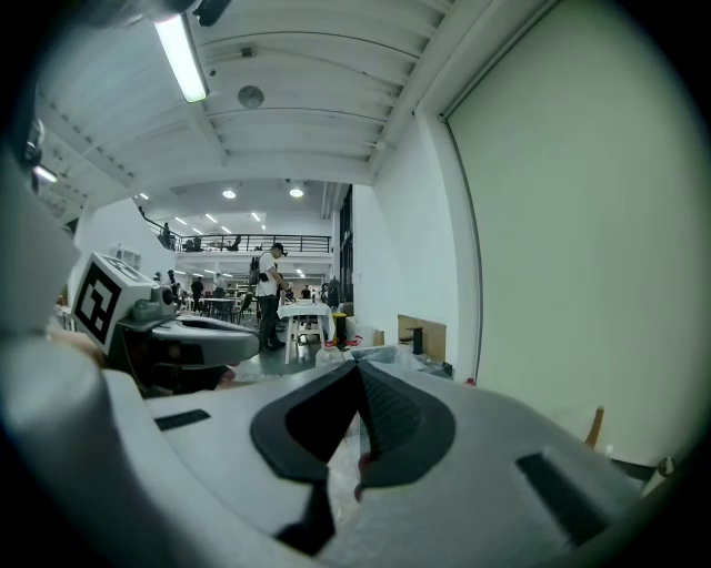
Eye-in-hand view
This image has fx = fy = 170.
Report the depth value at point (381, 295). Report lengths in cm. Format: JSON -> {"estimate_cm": 190.7}
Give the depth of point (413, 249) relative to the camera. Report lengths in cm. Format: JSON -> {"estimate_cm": 125.3}
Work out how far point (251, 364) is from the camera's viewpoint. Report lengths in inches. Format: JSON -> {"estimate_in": 73.6}
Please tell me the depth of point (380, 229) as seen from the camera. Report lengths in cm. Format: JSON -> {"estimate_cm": 195.6}
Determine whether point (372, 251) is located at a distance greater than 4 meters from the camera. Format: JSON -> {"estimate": false}
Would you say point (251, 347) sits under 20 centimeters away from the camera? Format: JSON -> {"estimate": true}
